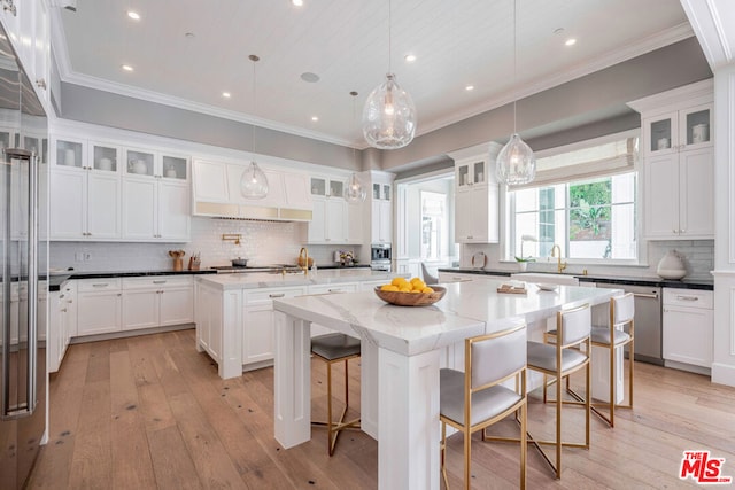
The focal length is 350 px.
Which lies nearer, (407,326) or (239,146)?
(407,326)

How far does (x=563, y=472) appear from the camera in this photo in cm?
182

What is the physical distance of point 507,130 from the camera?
15.6 feet

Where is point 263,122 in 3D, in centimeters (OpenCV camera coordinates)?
(-172, -204, 575)

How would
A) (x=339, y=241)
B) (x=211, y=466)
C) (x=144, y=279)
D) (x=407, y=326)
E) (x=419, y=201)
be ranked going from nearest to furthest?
(x=407, y=326) → (x=211, y=466) → (x=144, y=279) → (x=339, y=241) → (x=419, y=201)

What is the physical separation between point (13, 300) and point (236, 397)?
1.67 m

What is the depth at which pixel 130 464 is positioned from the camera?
75.3 inches

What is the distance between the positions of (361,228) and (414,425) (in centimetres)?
590

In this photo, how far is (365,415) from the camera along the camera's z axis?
2.12 meters

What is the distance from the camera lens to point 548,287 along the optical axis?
266cm

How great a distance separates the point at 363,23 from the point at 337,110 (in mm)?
2128

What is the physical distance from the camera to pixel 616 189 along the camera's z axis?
431 centimetres

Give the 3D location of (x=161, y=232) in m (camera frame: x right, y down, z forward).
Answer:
(-2.91, -0.18, 4.90)

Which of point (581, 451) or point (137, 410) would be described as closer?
point (581, 451)

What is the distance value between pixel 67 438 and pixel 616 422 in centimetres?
353

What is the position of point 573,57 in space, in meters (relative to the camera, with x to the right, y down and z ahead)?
(2.26, -2.05, 3.81)

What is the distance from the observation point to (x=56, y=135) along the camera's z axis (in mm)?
4230

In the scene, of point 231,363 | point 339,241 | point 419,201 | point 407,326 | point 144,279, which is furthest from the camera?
point 419,201

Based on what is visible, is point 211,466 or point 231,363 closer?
point 211,466

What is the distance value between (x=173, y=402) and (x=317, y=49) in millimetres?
3576

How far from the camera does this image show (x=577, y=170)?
4.58m

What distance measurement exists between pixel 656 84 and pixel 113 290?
258 inches

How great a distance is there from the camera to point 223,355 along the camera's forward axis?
3104 mm
